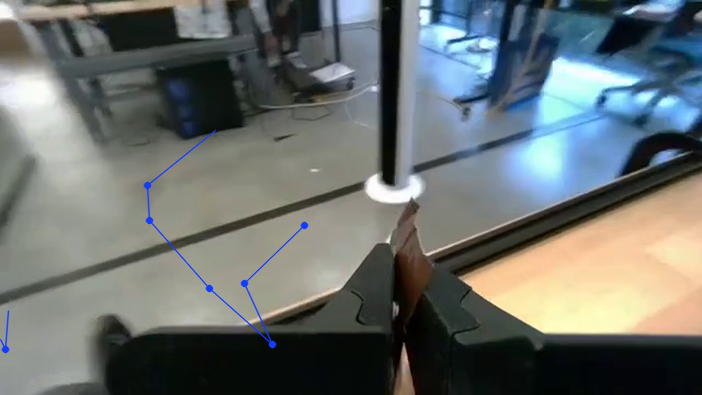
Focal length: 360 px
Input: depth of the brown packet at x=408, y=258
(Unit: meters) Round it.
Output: approx. 0.1 m
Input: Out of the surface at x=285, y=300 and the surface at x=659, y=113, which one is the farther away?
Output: the surface at x=659, y=113
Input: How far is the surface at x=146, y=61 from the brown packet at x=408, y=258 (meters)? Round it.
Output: approx. 2.7 m
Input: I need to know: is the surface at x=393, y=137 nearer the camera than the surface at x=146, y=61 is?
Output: yes
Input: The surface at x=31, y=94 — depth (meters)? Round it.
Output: approx. 3.4 m
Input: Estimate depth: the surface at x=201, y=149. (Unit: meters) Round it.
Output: approx. 2.4 m
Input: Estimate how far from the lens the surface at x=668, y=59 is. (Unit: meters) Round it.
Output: approx. 2.3 m
